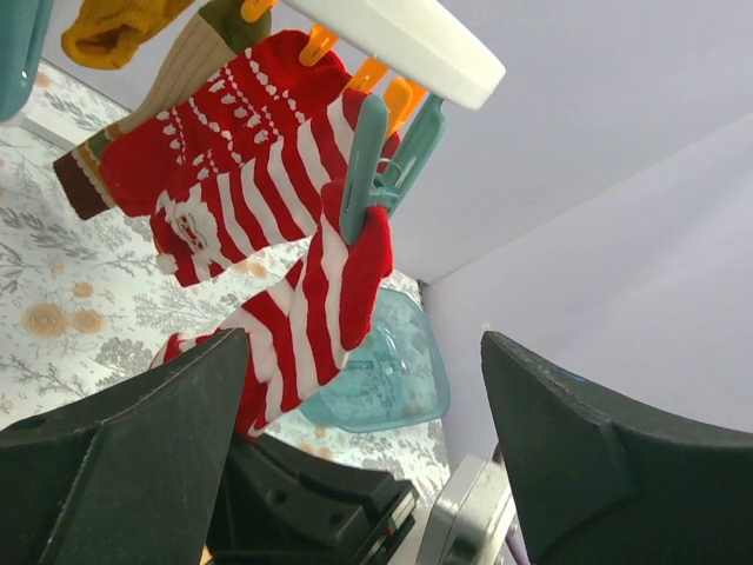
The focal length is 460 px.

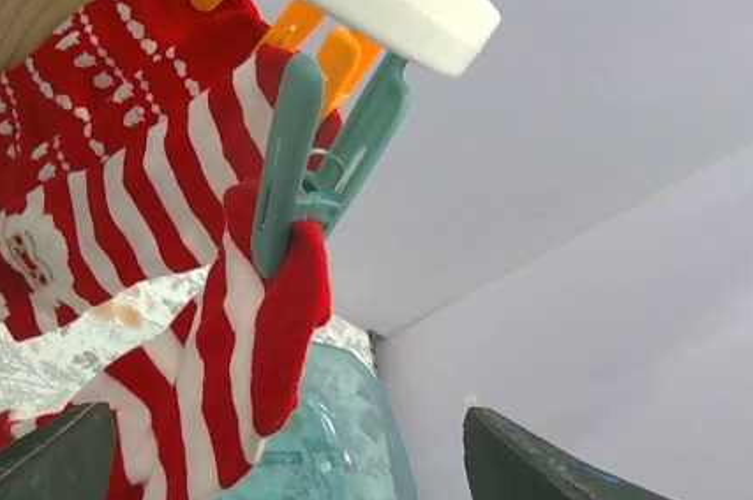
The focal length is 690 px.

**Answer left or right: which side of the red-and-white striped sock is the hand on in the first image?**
right

